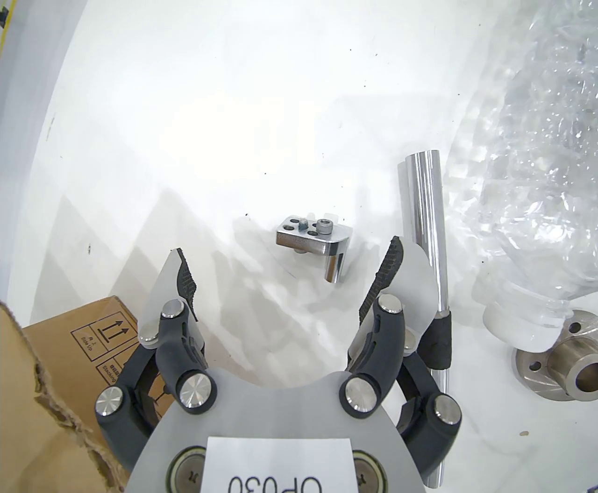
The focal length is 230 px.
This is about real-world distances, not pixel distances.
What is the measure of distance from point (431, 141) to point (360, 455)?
0.465 ft

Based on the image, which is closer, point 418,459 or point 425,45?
point 418,459

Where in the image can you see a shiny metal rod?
[428,234]

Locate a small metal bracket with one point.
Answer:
[310, 237]

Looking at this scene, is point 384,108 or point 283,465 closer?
point 283,465

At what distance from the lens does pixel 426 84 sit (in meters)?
0.11

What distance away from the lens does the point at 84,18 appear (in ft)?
0.63

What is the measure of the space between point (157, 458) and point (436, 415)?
0.249ft

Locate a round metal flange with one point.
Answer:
[570,372]

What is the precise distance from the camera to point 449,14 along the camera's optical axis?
101mm

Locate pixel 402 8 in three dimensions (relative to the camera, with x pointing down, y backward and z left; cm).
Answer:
(-12.8, -11.2, -6.5)

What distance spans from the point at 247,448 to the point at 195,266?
6.32 inches

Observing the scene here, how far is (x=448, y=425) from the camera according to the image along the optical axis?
0.06 meters

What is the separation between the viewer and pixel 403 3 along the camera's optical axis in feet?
0.37

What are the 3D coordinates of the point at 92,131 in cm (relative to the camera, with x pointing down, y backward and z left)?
(-10.5, -21.0, 18.9)

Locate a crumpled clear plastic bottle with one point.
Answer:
(538, 186)

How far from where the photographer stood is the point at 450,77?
108 mm

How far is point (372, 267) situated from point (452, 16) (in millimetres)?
145

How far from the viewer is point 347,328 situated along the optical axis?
0.510 feet

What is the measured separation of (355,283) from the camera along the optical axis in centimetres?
14.9
